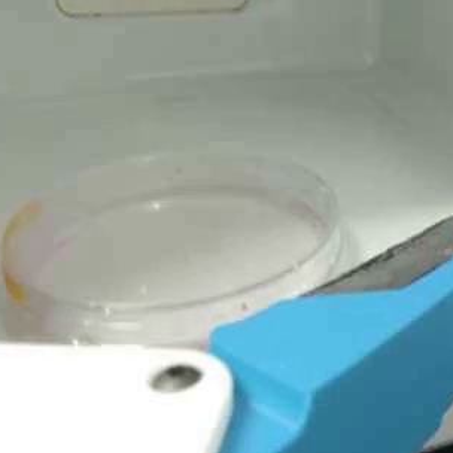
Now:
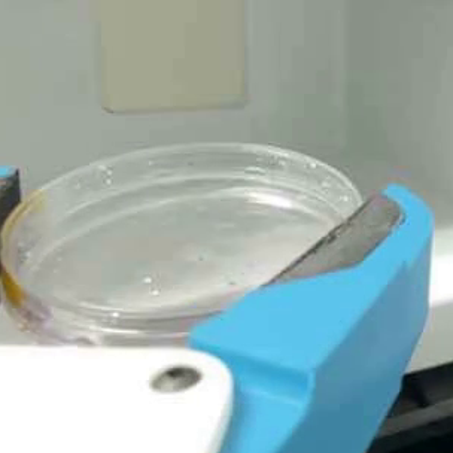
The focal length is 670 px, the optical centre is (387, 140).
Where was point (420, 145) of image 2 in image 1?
out of view
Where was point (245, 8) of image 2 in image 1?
out of view
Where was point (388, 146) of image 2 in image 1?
[432, 71]
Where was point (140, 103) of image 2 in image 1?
[107, 4]
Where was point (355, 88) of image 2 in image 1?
out of view
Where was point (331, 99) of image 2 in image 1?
[358, 5]
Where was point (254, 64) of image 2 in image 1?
out of view
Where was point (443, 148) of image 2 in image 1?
out of view
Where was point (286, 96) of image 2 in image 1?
out of view
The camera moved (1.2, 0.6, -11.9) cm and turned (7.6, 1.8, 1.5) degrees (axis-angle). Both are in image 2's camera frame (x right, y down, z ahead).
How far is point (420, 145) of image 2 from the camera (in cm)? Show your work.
Same point in image 1: out of view, so can't triangulate
Depth ≈ 44.4 cm
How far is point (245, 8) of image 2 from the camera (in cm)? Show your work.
Same point in image 1: out of view, so can't triangulate
Depth ≈ 50.8 cm
